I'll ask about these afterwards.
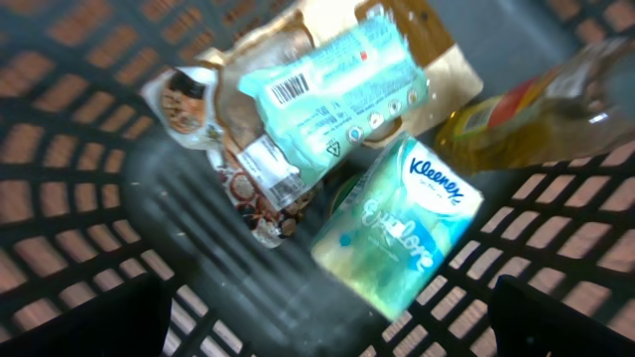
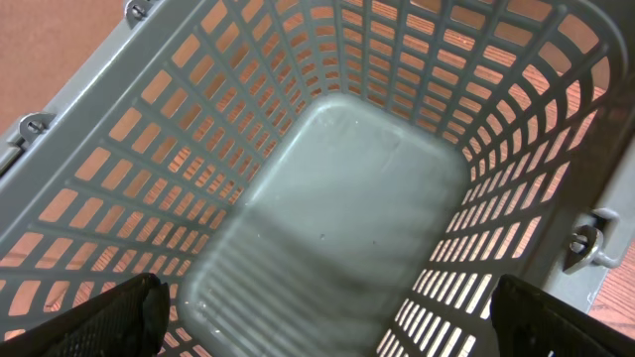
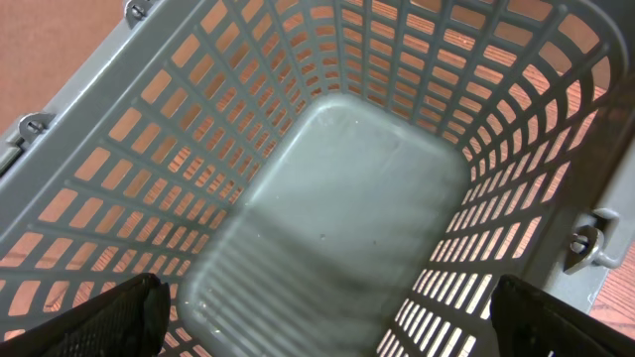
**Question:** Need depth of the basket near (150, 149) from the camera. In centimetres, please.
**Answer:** 22.7 centimeters

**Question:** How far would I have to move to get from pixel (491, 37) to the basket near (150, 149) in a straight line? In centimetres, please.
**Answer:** 24.5 centimeters

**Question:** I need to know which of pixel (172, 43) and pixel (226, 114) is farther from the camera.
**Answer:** Pixel (226, 114)

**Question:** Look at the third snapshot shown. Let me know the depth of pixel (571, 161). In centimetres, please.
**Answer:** 16.0 centimeters

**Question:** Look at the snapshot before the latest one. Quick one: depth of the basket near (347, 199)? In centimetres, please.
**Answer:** 40.8 centimeters

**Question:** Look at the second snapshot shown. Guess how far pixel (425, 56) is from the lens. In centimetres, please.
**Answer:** 29.6 centimeters

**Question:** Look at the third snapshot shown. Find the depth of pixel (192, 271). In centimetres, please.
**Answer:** 34.6 centimeters

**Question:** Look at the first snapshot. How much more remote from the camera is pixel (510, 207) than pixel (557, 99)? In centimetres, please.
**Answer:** 9.7 centimeters

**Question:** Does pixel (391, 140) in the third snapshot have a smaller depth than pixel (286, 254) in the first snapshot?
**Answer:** No

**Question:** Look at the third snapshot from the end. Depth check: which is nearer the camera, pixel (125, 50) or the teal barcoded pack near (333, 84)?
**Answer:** Pixel (125, 50)

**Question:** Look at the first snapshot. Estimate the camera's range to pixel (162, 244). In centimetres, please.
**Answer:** 24.3 centimeters

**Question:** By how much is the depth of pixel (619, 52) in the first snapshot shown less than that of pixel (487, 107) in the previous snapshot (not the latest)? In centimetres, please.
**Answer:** 17.3 centimeters

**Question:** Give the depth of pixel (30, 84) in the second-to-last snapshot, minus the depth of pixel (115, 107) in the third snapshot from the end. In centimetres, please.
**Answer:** 26.2 centimeters

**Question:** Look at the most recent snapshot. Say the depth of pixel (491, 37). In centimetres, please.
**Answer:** 21.1 centimeters

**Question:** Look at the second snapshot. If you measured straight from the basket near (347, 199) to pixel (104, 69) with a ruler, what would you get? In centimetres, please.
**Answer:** 28.8 centimeters

